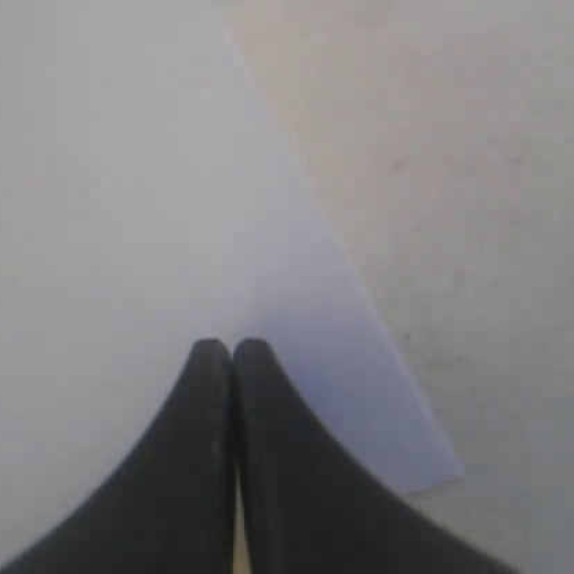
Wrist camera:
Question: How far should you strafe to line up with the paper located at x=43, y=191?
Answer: Left: 40 millimeters.

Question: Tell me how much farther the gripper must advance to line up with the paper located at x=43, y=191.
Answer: 42 millimeters.

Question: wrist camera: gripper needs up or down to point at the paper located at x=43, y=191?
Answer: Up.

